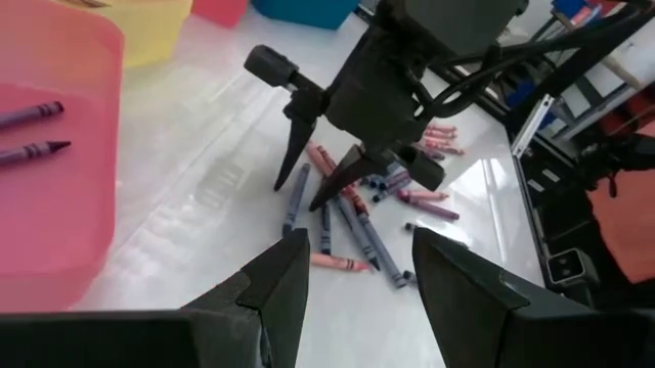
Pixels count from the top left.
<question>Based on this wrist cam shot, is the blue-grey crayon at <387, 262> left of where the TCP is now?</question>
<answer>no</answer>
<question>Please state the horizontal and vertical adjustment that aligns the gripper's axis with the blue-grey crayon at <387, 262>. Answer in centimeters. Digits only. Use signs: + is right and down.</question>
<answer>[+4.5, +12.6]</answer>
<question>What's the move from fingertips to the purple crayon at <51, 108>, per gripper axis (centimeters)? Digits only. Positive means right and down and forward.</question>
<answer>[-21.0, -2.8, +14.1]</answer>
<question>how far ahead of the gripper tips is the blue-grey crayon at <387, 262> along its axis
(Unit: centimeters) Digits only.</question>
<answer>18.5</answer>
